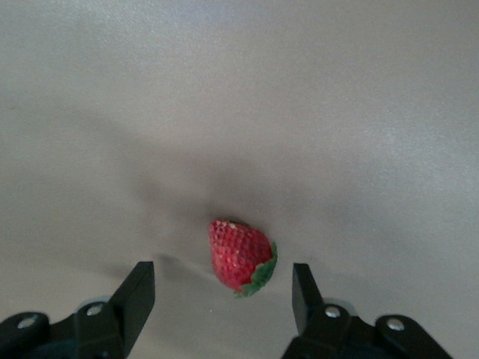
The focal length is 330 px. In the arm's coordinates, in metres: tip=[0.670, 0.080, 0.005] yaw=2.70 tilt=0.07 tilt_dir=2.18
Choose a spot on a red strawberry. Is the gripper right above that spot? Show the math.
Red strawberry: at (243, 254)
Going straight down, the gripper lands at: (225, 277)
Error right in the picture ≈ 0.008 m
Error up in the picture ≈ 0.019 m
Picture right, in the arm's axes = (cos(yaw), sin(yaw)) = (cos(2.70), sin(2.70)) = (-0.904, 0.427)
Picture up, in the arm's axes = (-sin(yaw), cos(yaw)) = (-0.427, -0.904)
Move = error right · picture right + error up · picture up = 0.008 · (-0.904, 0.427) + 0.019 · (-0.427, -0.904) = (-0.015, -0.014) m
New position = tip + move = (0.670, 0.080) + (-0.015, -0.014) = (0.655, 0.066) m
Distance to move = √((-0.015)² + (-0.014)²) = 0.021 m
Lined up (within 0.02 m)? 0.021 ≥ 0.02, so no
